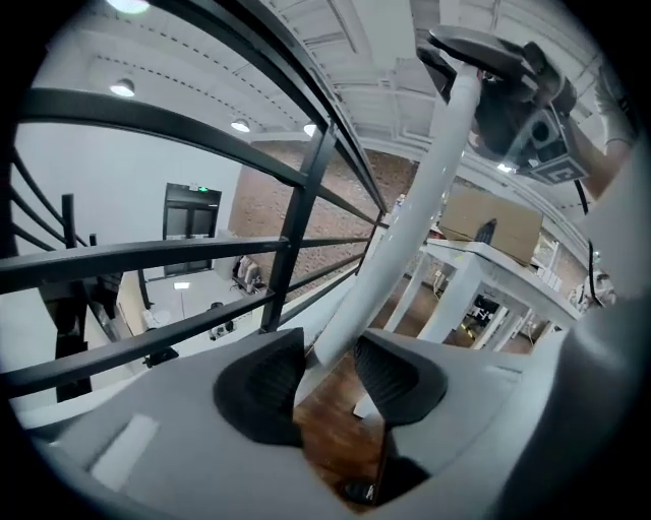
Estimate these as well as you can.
Can the camera see the brick wall right now?
=> Yes
What distance separates point (368, 171) from the camera? Round it.
=> 0.7 meters
